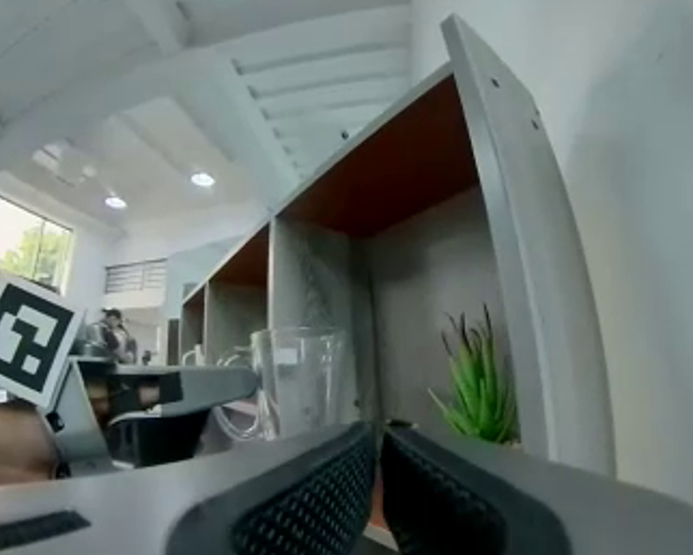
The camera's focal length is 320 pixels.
- lens-to-cup at x=293, y=373 distance: 0.25 m
- Euclidean distance the spot at pixel x=315, y=82 to the cup at x=293, y=373: 2.23 m
- the spot at pixel x=265, y=104 depth: 2.16 m
